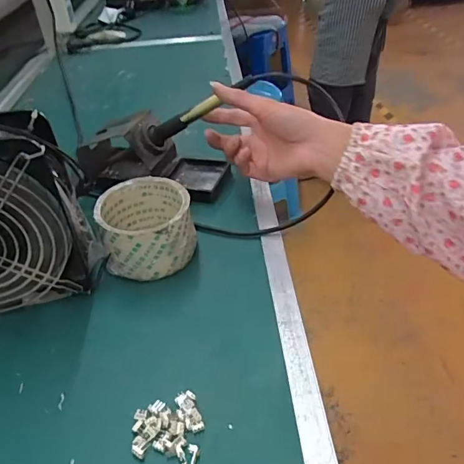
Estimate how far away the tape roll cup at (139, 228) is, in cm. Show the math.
Edges: (147, 176), (147, 281)
Actual size ≈ 9.6 cm
Size in the image = 281 - 176 = 105 px
Focal length ≈ 430 px
Distance = focal length × actual size / size in the image = 430 × 9.6 / 105 = 39.3 cm
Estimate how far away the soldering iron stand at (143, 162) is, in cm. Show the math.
Edges: (76, 155), (230, 166)
Actual size ≈ 17.6 cm
Size in the image = √((230 - 76)² + (166 - 155)²) = 154 px
Distance = focal length × actual size / size in the image = 430 × 17.6 / 154 = 49.1 cm
